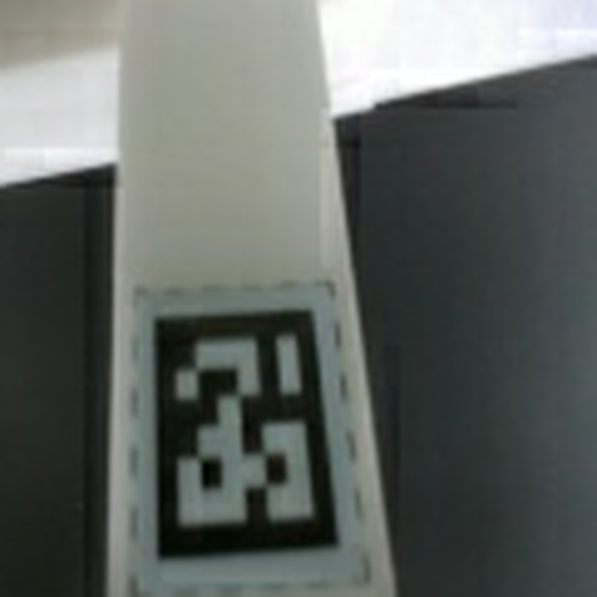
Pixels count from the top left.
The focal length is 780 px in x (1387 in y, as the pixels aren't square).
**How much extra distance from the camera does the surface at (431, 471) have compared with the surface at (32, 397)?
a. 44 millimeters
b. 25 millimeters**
a

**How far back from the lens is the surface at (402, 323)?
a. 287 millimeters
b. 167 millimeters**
a

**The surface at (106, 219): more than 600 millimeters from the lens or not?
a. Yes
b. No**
b

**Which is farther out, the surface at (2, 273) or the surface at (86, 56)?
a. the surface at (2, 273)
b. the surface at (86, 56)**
a

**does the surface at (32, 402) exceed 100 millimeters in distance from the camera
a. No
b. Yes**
b

